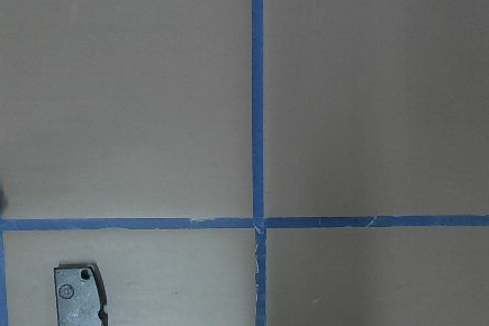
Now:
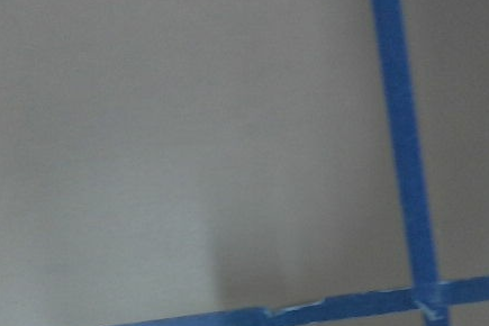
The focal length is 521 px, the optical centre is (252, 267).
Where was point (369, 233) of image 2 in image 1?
[237, 192]
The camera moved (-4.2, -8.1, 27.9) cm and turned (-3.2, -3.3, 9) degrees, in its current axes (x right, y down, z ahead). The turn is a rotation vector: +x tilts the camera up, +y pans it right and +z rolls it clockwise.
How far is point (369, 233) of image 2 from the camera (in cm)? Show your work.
Same point in image 1: (237, 192)
Lens distortion: small
With the camera's turn undone = (237, 192) rotated by (3.2, 3.3, -9) degrees = (253, 163)
Shift in x = 253 - 369 = -116 px
Pixels from centre = 253 - 252 = 1 px
Depth = (focal length * move right - pixels from centre * move ahead) / shift = (521 * (-4.2) - 1 * 27.9) / (-116) = (-2188.2 - 27.9) / (-116) = -2216.1 / (-116) = 19.1 cm
